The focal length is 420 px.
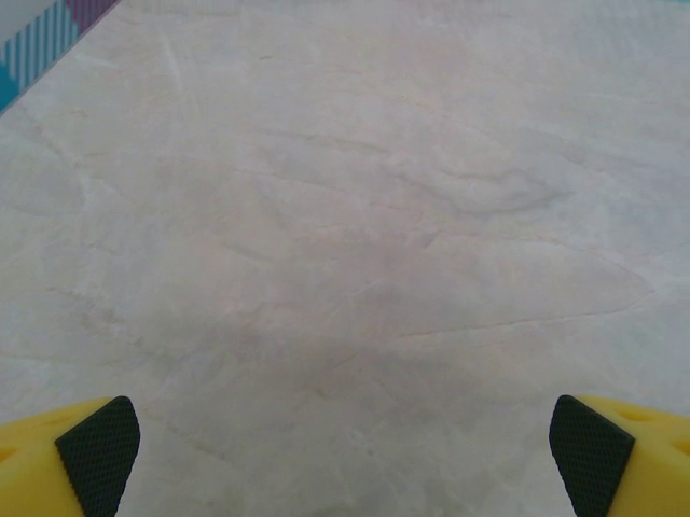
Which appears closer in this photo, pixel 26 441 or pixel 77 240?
pixel 26 441

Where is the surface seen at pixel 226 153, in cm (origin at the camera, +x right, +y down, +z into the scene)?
(-6.2, -5.9, 23.4)

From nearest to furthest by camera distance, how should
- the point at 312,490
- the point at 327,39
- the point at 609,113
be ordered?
the point at 312,490 < the point at 609,113 < the point at 327,39

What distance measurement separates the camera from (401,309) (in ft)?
0.60

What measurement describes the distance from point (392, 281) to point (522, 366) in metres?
0.06

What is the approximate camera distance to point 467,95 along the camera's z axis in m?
0.27

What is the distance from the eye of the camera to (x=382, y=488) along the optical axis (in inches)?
5.69

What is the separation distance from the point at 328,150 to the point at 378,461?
0.525 ft

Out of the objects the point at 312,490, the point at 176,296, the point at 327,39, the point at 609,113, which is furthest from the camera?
the point at 327,39

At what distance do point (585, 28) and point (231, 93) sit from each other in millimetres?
265

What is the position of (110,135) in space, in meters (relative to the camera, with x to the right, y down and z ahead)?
(-0.131, -0.072, 0.241)

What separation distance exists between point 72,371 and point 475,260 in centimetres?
17.7

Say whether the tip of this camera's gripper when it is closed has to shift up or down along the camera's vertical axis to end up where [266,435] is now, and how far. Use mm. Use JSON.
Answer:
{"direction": "down", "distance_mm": 29}

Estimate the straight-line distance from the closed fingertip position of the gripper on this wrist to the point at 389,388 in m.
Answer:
0.07

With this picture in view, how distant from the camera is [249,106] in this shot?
0.26m

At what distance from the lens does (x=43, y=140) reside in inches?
9.36

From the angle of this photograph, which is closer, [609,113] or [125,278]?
[125,278]

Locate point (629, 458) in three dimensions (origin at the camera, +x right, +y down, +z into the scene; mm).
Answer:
(48, 33, 70)

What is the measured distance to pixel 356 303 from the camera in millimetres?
184

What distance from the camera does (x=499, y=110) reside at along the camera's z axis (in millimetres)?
258

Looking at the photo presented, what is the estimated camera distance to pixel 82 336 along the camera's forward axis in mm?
173

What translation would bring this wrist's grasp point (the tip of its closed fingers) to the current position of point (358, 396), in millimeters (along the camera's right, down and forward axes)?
(7, 17, 69)

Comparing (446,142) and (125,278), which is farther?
(446,142)

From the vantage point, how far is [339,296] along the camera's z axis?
0.608 ft

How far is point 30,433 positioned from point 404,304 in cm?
13.9

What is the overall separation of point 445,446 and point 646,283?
0.403 ft

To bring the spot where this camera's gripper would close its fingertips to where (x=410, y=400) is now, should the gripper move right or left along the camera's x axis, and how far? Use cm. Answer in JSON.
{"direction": "right", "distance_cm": 2.6}
